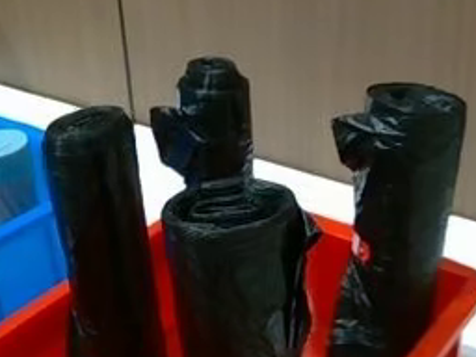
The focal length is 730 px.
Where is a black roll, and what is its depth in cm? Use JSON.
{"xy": [90, 155], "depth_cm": 31.1}
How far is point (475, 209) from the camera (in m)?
0.538
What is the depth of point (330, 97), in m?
0.582
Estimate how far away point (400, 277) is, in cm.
33.9
